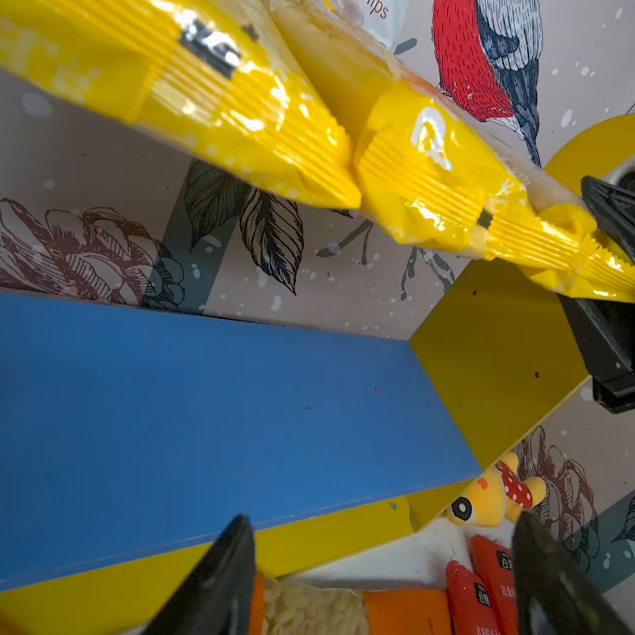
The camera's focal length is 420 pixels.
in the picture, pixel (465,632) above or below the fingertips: Below.
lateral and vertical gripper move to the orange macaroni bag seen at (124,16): 39 mm to the left / 94 mm up.
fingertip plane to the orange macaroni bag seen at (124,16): 15 mm.
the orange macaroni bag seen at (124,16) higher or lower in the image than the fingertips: Higher.
